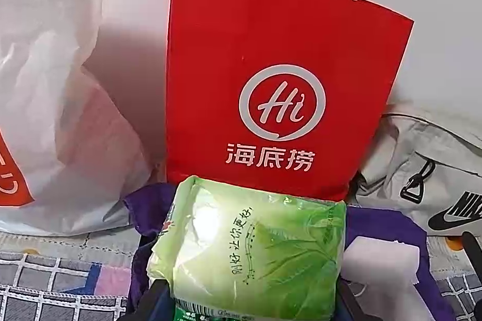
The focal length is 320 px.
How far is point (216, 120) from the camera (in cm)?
30.8
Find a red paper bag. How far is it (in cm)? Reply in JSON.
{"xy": [281, 71], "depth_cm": 27.3}
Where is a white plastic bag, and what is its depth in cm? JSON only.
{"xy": [41, 151], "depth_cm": 20.8}
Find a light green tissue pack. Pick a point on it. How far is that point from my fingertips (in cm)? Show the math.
Where the fingertips would meet: at (248, 288), depth ≈ 13.1 cm
Light green tissue pack: at (244, 253), depth ≈ 11.4 cm
Forward = object depth − fingertip depth = 11.4 − 13.1 = -1.7 cm
Right of the fingertips ≈ -0.1 cm
Down from the fingertips ≈ -1.7 cm
Straight-line distance = √(forward² + right² + down²) = √((-1.7)² + (-0.1)² + (-1.7)²) = 2.4 cm
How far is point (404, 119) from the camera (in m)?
0.35
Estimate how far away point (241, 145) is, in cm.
33.1
